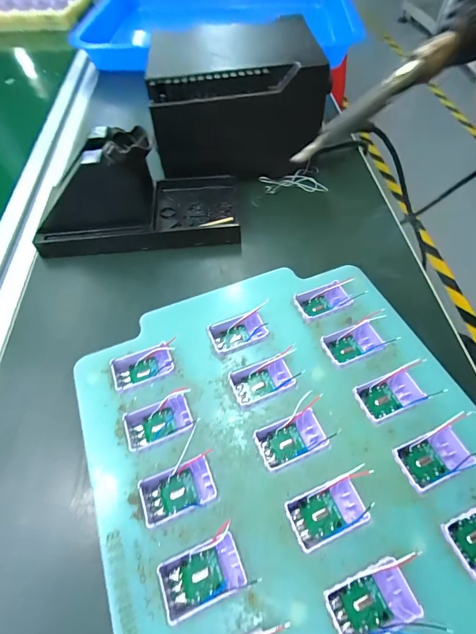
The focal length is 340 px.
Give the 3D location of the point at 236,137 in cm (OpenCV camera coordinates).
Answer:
(-0.2, -15.4, 28.8)

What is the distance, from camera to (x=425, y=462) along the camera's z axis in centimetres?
15.8

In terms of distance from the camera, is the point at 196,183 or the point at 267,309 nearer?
the point at 267,309

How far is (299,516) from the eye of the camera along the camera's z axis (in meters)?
0.148

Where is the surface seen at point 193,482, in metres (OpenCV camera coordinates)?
(-0.021, 0.076, 0.155)

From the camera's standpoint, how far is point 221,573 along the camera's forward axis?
0.448ft

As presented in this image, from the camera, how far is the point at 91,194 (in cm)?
24.3

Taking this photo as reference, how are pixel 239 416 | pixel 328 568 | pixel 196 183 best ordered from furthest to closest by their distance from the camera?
pixel 196 183 > pixel 239 416 > pixel 328 568

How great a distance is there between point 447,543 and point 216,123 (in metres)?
0.305

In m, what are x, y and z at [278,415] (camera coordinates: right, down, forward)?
(0.020, 0.048, 0.165)

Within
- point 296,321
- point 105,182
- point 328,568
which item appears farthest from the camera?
point 105,182

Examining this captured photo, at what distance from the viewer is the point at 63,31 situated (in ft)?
1.968

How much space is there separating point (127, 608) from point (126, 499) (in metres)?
0.037

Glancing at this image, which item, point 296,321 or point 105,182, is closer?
point 296,321

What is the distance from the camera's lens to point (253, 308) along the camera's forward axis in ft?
0.655

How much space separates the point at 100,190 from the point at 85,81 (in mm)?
358

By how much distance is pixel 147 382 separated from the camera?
6.90 inches

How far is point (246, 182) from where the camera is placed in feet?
1.015

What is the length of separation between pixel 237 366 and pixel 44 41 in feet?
2.514

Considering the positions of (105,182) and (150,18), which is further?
(150,18)

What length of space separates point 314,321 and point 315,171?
19.2 centimetres

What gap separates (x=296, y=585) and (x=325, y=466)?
45mm

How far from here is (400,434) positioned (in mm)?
159
